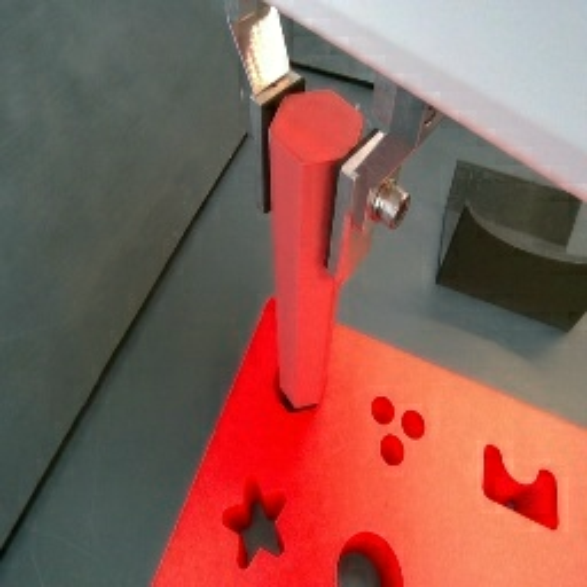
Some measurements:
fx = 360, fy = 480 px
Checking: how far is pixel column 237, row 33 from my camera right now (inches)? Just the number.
4.6
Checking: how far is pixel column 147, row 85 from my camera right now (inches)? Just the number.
14.2
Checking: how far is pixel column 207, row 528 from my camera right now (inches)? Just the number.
7.9
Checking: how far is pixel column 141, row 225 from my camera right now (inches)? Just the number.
13.2
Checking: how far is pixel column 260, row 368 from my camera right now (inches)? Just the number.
9.8
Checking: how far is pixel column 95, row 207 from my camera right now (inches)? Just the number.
12.1
